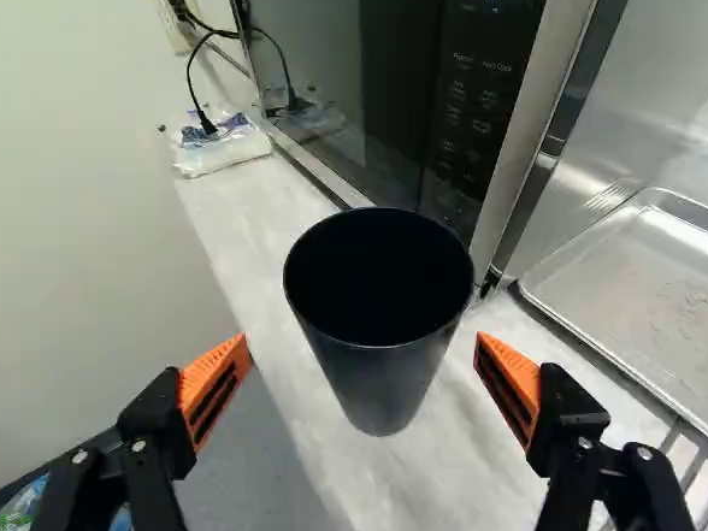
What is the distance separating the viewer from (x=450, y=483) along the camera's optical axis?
0.686ft

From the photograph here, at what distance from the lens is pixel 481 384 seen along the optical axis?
0.254 meters

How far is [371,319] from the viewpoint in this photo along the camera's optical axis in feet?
0.723

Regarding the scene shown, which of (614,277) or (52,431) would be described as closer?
(614,277)

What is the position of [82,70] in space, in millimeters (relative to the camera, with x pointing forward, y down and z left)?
(448, -302, 420)

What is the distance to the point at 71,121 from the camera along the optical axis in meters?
0.475

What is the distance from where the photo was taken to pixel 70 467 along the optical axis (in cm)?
9.4

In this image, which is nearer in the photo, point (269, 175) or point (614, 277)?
point (614, 277)

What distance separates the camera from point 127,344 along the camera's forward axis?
2.559 ft

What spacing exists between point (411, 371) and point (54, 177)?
69.8 cm

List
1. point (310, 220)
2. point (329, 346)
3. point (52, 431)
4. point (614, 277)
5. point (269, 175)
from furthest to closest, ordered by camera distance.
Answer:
1. point (52, 431)
2. point (269, 175)
3. point (310, 220)
4. point (614, 277)
5. point (329, 346)

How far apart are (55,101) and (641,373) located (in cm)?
82.0

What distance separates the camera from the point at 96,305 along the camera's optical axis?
67.5 cm

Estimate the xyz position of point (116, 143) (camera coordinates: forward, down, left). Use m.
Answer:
(0.523, -0.217, 0.426)

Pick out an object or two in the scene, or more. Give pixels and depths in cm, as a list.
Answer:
- counter (251, 240): 41.7 cm
- dark cup (379, 372): 12.1 cm

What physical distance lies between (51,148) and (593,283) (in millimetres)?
817

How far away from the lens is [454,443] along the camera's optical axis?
0.225 m

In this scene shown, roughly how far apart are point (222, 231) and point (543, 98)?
0.408 m
